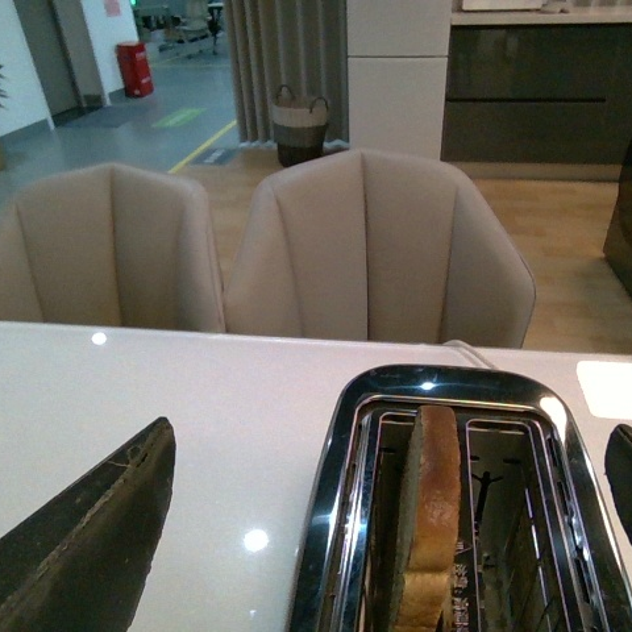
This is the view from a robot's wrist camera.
Laterally, the toaster seen at (x=348, y=461) lies away from the gripper tips by 0.7 centimeters left.
The forward offset of the toaster seen at (x=348, y=461) from the gripper's fingertips along the tool axis is 14.4 centimeters.
